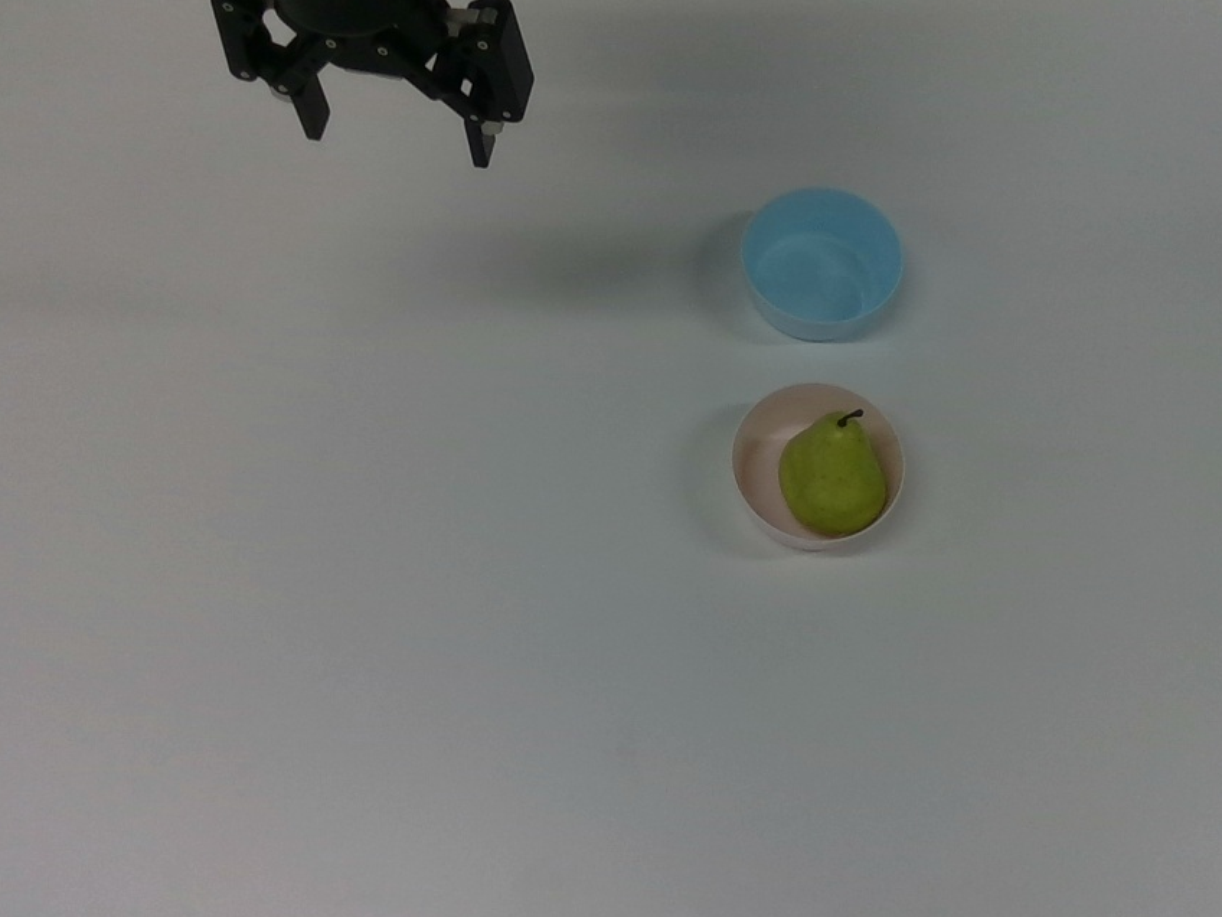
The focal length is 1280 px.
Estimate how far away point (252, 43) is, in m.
0.642
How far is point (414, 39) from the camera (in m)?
0.613
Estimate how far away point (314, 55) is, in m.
0.628
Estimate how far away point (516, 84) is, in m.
0.650
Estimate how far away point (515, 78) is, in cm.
65.0
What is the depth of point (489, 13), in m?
0.606
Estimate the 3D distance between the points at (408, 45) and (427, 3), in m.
0.028
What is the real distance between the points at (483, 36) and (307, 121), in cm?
13.9
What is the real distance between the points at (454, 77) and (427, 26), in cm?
3.9
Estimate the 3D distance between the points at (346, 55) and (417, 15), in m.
0.053
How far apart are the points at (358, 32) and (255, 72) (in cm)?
10.3
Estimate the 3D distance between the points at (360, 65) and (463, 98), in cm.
5.2
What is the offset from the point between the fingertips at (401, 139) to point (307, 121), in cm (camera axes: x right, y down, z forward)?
-4.7, -0.6, -1.5
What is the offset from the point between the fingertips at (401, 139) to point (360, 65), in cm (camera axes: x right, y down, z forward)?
-0.6, -2.1, -6.5
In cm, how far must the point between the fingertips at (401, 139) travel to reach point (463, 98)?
7.4
